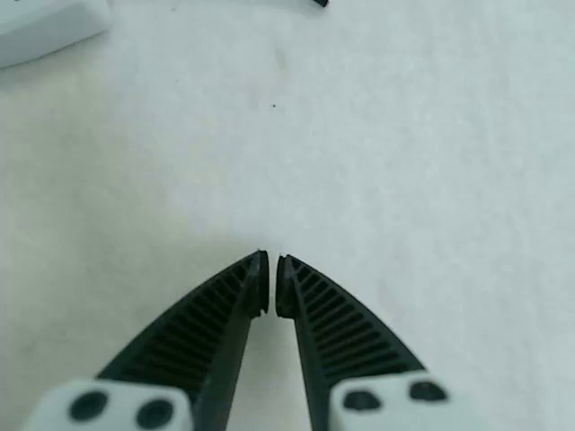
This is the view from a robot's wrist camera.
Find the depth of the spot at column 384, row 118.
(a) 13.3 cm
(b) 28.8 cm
a
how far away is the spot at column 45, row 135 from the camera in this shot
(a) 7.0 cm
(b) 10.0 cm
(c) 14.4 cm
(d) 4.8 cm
c
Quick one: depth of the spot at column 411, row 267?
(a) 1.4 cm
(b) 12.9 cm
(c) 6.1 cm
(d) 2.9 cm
b
